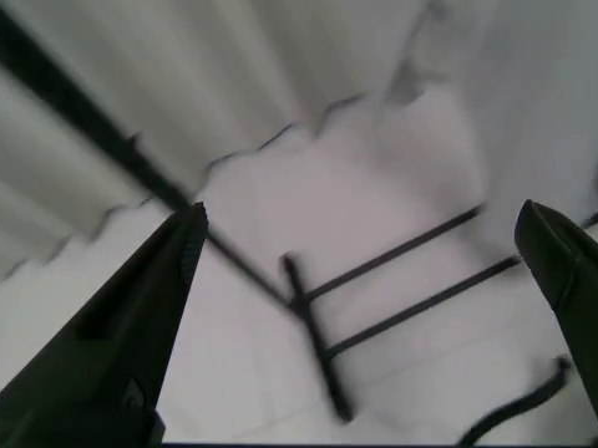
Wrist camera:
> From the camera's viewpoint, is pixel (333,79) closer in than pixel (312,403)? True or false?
false
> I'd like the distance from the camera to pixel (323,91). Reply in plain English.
The range from the camera to pixel (323,91) is 1224 millimeters.
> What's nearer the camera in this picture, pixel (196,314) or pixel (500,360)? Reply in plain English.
In the comparison between pixel (196,314) and pixel (500,360), the closer to the camera is pixel (500,360).
